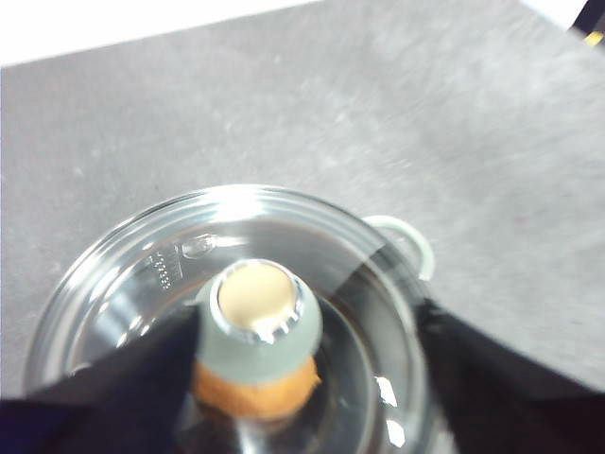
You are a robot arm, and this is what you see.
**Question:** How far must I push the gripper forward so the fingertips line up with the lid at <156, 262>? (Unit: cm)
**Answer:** 15.4 cm

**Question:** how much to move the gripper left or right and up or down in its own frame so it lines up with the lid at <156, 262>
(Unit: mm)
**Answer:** left: 105 mm, down: 54 mm

